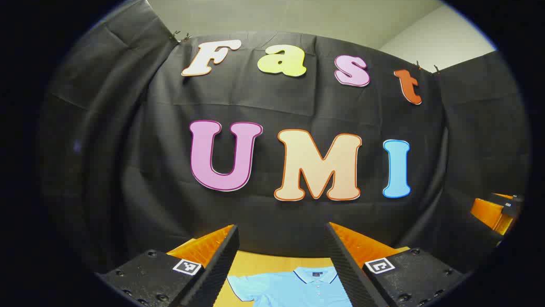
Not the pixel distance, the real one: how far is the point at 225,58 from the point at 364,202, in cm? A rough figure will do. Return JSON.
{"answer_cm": 106}

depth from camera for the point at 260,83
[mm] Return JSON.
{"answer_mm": 697}

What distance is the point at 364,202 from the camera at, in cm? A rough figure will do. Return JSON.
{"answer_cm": 56}

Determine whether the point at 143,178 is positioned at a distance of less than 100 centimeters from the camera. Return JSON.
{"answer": true}

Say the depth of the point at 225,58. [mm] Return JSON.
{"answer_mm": 765}

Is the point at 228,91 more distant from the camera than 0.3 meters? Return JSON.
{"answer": true}

